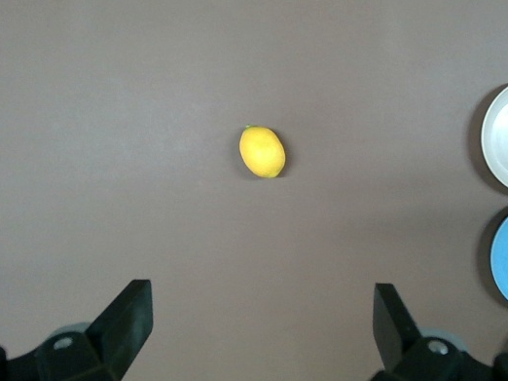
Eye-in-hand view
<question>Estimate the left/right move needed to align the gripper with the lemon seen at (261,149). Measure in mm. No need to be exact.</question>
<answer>29 left</answer>
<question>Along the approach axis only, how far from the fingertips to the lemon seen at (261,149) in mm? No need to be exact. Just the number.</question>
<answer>409</answer>
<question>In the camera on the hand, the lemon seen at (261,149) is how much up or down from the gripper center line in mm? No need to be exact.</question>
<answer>41 up</answer>
